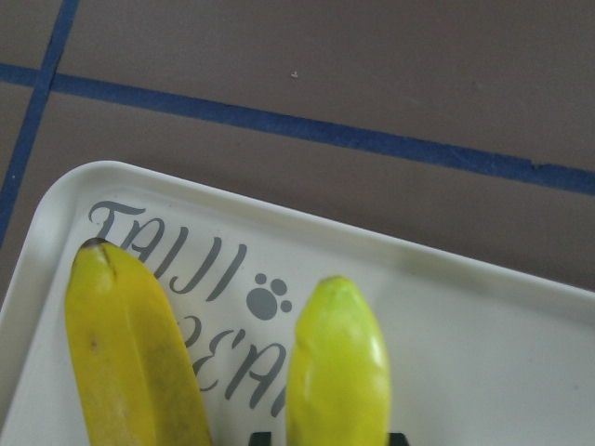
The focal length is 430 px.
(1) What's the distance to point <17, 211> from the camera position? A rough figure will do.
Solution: It's about 21 cm away.
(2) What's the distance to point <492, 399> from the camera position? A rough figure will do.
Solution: It's about 16 cm away.
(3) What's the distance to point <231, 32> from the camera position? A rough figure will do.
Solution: It's about 21 cm away.
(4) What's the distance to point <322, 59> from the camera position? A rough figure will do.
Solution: It's about 20 cm away.
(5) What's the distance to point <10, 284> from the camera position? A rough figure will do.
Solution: It's about 19 cm away.
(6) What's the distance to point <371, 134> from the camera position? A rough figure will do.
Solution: It's about 19 cm away.
